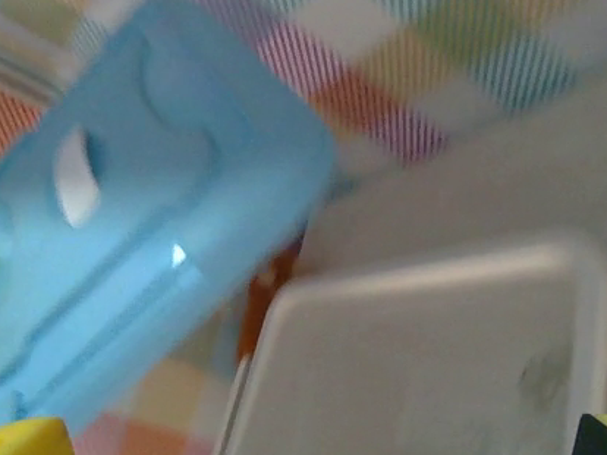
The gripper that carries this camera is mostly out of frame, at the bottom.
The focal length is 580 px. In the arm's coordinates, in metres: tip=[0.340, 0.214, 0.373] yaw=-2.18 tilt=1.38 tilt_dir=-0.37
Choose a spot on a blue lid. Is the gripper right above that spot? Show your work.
Blue lid: pixel (179, 163)
Where the gripper would land: right of the picture
Error right in the picture ≈ -0.095 m
Error up in the picture ≈ 0.166 m
Picture right, in the arm's axes = (cos(yaw), sin(yaw)) = (cos(-2.18), sin(-2.18)) = (-0.572, -0.820)
Picture up, in the arm's axes = (-sin(yaw), cos(yaw)) = (0.820, -0.572)
Move = error right * picture right + error up * picture up = -0.095 * (-0.572, -0.820) + 0.166 * (0.820, -0.572) = (0.190, -0.017) m
Target = tip + move = (0.340, 0.214) + (0.190, -0.017) = (0.530, 0.197) m
Distance to move = sqrt(0.190^2 + (-0.017)^2) = 0.191 m
Lined up (within 0.02 m)? 0.191 >= 0.02, so no
